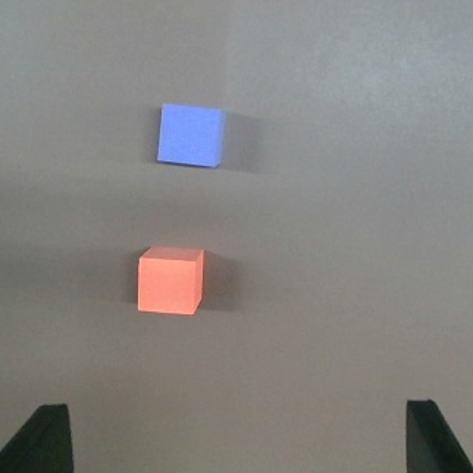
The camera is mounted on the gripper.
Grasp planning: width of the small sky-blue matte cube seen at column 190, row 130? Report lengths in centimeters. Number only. 6.5
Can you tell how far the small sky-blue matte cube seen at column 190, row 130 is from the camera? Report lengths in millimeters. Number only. 592
